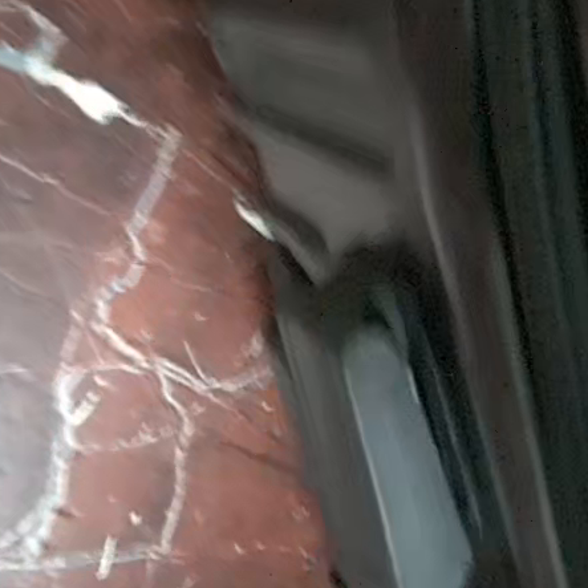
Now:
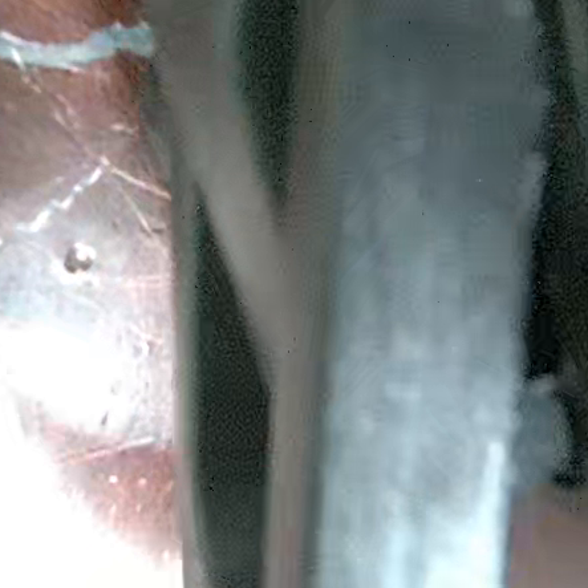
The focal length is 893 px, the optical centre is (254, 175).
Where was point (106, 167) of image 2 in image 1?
out of view
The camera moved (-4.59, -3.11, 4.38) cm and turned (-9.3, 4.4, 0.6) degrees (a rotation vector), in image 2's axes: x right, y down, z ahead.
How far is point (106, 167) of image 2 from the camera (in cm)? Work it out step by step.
Same point in image 1: out of view, so can't triangulate
Estimated depth ≈ 12.2 cm
